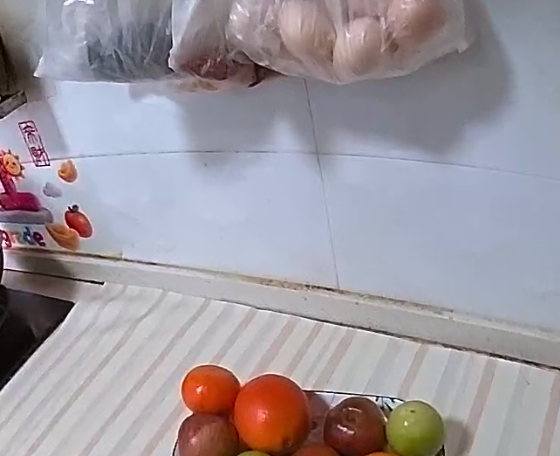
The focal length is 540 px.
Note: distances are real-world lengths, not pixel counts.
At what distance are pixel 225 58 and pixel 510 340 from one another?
0.421m

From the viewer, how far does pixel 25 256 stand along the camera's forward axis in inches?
38.20

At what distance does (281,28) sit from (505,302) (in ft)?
1.216

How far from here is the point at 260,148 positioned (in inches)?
23.79

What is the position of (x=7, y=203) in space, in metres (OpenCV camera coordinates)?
(-0.498, -0.070, 0.912)

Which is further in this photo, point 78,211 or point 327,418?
point 78,211

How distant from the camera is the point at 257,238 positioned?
682 mm

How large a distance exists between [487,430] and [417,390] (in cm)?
9.3

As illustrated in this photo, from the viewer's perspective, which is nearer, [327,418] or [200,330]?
[327,418]

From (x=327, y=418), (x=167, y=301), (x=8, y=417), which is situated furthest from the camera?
(x=167, y=301)

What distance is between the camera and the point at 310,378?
60.5 cm

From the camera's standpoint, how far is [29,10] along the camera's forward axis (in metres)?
0.630

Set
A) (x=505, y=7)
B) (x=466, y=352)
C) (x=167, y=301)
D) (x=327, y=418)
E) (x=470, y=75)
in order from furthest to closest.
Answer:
(x=167, y=301), (x=466, y=352), (x=327, y=418), (x=470, y=75), (x=505, y=7)

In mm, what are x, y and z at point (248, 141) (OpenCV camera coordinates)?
(-36, -99, 604)

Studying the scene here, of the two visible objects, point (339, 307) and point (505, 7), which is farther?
point (339, 307)

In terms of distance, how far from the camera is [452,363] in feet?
1.916

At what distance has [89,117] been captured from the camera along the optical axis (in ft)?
2.287

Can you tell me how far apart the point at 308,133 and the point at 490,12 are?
0.229 metres

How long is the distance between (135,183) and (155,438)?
1.123 feet

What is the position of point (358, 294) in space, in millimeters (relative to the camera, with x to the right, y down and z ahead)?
(95, 81, 653)

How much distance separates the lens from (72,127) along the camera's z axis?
2.365 ft

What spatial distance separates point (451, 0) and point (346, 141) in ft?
0.678

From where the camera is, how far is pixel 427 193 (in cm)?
53.4
